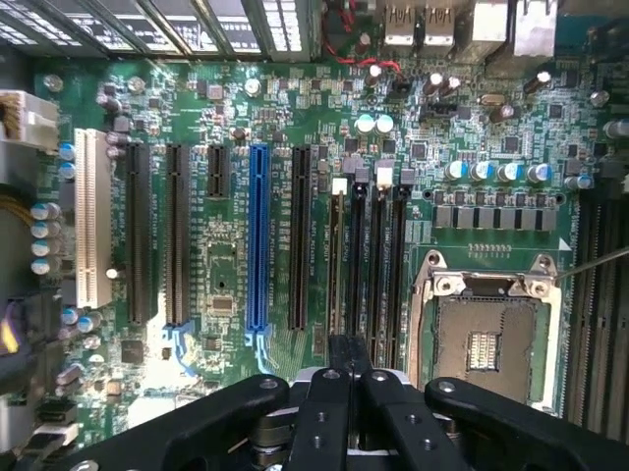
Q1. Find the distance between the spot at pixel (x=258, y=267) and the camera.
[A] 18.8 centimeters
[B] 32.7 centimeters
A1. [A] 18.8 centimeters

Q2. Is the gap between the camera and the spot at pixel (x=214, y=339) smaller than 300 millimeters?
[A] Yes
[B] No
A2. [A] Yes

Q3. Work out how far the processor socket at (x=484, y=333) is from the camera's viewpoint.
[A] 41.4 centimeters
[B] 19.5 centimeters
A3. [B] 19.5 centimeters

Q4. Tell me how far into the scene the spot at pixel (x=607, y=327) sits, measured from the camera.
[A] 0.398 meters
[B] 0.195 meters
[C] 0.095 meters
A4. [B] 0.195 meters

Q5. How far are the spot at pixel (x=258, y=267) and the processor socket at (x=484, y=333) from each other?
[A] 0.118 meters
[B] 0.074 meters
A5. [A] 0.118 meters

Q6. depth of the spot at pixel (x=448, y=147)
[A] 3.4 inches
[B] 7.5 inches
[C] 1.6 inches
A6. [B] 7.5 inches

